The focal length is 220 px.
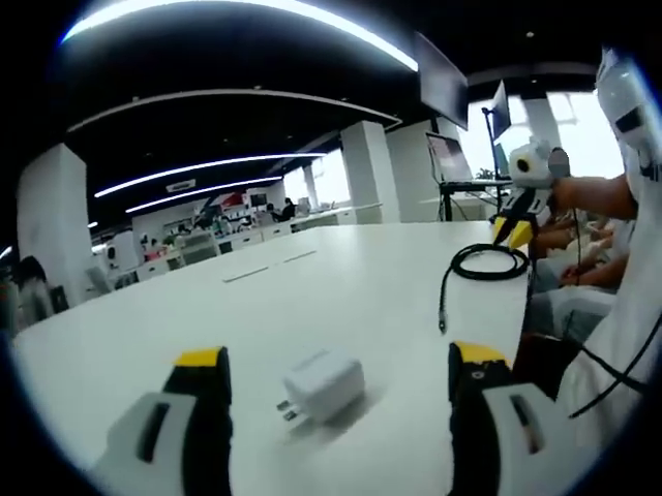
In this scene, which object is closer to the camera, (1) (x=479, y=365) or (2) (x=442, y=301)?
(1) (x=479, y=365)

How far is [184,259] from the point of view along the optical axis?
1.844 meters

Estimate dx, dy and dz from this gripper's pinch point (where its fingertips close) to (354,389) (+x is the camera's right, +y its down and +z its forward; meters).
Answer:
(0.015, 0.047, 0.001)

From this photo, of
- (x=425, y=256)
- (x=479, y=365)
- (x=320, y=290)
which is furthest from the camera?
(x=425, y=256)

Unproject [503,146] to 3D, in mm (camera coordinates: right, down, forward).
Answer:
(1288, -774, 1168)

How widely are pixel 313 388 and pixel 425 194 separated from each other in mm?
5302

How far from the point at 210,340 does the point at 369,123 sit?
5.258m

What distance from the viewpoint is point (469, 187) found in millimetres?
755

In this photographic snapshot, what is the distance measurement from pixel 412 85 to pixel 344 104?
1336 mm

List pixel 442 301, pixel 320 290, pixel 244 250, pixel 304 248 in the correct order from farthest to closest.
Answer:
pixel 244 250 → pixel 304 248 → pixel 320 290 → pixel 442 301

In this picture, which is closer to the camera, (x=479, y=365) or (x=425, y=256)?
(x=479, y=365)

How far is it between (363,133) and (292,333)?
4969mm

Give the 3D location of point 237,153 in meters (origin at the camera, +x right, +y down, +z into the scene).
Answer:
(-2.402, -2.277, 4.575)

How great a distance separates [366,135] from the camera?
14.393 ft

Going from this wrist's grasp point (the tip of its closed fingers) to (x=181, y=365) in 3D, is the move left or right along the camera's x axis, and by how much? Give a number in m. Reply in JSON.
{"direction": "left", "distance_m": 0.067}

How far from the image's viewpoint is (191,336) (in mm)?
254

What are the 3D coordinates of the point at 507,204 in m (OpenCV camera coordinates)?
(0.281, -0.070, 0.270)

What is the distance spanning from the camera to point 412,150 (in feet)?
15.554

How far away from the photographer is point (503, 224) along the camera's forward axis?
0.250m

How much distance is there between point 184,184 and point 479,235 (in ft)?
22.656

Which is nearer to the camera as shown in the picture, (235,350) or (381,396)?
(381,396)

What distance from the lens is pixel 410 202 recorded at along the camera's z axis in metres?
5.124

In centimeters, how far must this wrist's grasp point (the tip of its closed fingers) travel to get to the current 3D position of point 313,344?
10.8

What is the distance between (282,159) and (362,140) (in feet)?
8.715

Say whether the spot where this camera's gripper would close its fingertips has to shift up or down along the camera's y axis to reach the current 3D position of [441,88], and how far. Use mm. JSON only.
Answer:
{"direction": "up", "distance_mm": 761}

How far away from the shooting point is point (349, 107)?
12.291 feet

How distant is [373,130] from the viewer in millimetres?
4533
